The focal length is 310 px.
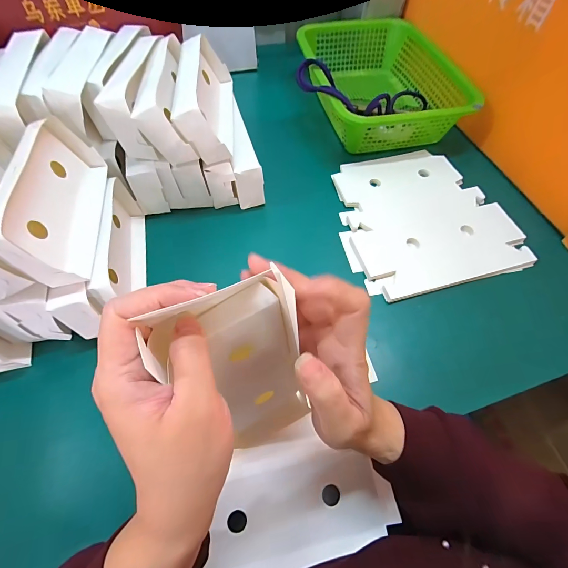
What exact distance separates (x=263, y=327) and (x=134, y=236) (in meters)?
0.35

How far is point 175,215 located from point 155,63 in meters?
0.20

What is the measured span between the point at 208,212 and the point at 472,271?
424mm

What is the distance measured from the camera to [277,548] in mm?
292

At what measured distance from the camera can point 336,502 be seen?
0.31m

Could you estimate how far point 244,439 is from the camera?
326 millimetres

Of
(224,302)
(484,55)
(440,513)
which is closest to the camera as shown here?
(224,302)

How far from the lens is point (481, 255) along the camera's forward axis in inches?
18.40

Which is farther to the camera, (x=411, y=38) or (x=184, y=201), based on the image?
(x=411, y=38)

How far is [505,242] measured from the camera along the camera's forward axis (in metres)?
0.47

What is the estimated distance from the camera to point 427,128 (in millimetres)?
561

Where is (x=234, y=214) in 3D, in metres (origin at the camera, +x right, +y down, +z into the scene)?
(-0.083, -0.117, 0.519)

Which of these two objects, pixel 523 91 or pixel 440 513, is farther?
pixel 523 91

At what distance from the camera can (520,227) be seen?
0.49 meters

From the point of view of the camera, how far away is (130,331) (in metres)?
0.15

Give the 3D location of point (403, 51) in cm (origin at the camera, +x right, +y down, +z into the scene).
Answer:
(26.8, -52.1, 69.1)

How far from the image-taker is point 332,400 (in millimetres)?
176

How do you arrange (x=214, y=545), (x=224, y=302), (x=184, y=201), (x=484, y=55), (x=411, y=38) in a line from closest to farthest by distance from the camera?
(x=224, y=302) < (x=214, y=545) < (x=184, y=201) < (x=484, y=55) < (x=411, y=38)

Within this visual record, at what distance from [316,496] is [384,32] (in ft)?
2.90

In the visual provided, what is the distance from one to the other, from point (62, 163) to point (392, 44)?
726 millimetres

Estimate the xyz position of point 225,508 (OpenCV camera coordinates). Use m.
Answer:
(-0.057, 0.218, 0.299)

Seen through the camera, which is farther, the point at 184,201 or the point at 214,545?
the point at 184,201

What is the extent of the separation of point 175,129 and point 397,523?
1.626ft
